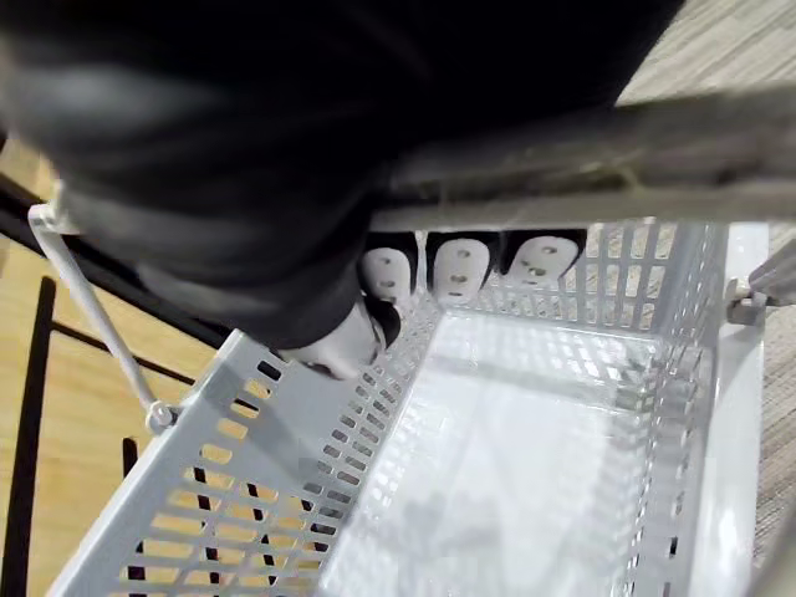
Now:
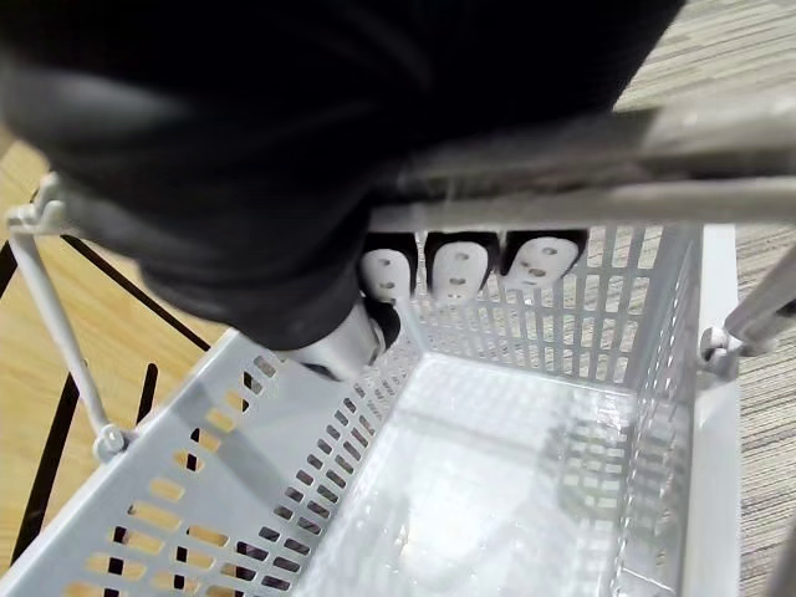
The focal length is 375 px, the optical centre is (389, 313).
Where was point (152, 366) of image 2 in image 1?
hidden
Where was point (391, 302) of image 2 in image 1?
on the gripper
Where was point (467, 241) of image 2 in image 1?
on the gripper
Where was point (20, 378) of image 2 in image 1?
[71, 472]
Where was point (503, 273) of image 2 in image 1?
on the gripper
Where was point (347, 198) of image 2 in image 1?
on the gripper
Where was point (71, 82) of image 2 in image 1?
on the gripper
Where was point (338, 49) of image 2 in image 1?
on the gripper
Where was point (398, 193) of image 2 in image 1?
on the gripper
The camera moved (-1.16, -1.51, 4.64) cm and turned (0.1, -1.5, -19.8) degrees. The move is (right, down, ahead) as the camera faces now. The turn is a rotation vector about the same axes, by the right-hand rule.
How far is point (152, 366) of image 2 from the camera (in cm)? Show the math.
In image 1: hidden, so can't triangulate
Depth ~ 51.9 cm
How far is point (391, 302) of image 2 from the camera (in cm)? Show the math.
In image 1: it moves with the camera, so can't triangulate
Depth ~ 10.1 cm
